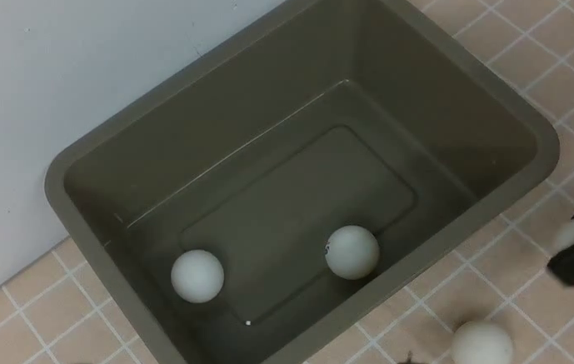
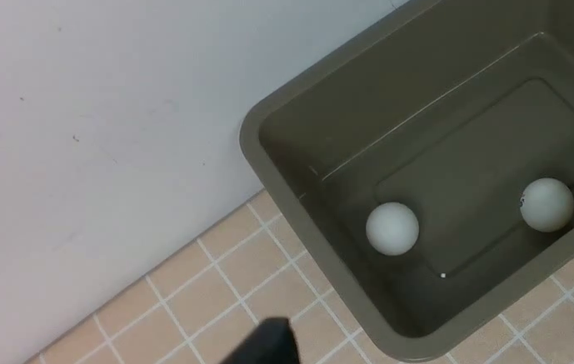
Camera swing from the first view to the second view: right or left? left
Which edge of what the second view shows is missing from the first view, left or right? left
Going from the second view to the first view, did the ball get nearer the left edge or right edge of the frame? left edge
